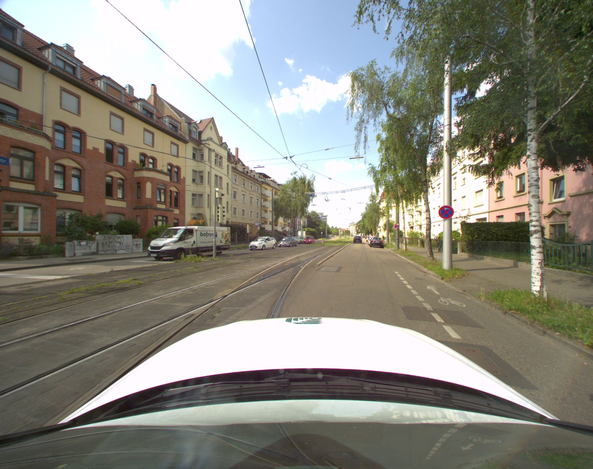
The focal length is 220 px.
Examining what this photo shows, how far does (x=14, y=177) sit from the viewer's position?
14884 mm

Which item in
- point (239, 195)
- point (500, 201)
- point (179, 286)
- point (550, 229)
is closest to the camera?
point (179, 286)

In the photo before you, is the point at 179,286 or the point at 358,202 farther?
the point at 358,202

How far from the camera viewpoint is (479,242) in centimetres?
1493

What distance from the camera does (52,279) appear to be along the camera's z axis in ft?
25.4

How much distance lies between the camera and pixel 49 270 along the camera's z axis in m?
10.3

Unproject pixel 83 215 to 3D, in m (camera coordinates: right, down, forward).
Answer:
(-18.34, -1.44, 18.77)

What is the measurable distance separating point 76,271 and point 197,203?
25.0 metres

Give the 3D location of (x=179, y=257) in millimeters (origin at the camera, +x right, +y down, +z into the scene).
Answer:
(-6565, 1329, 12073)

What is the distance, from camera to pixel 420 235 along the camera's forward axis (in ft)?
156

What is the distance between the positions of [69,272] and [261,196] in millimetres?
46713

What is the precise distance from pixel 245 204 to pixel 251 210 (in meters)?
2.94

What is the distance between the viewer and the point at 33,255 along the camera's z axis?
13.2 metres

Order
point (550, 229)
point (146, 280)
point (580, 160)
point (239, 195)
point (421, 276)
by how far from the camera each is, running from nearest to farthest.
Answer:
point (146, 280) → point (421, 276) → point (580, 160) → point (550, 229) → point (239, 195)

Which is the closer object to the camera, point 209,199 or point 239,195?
point 209,199

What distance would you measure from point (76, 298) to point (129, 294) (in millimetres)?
1049

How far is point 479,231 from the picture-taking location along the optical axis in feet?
49.2

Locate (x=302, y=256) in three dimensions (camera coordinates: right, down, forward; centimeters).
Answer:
(12, 163, 1555)

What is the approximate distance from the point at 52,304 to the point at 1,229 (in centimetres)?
1654

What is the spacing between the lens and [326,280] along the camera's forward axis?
7656 millimetres

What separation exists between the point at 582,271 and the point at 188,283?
13.2 meters

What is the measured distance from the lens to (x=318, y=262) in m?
12.3

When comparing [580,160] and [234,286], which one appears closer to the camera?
[234,286]
